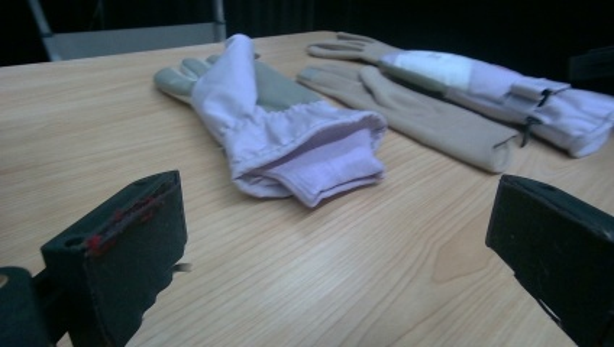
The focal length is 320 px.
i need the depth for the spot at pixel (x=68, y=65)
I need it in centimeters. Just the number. 37.9
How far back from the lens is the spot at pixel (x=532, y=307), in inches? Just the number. 5.8
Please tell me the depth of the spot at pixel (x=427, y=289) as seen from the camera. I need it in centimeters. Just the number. 15.3
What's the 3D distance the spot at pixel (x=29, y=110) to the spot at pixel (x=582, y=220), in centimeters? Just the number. 37.7
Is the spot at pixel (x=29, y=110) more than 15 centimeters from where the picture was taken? yes
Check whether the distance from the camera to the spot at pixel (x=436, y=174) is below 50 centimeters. yes
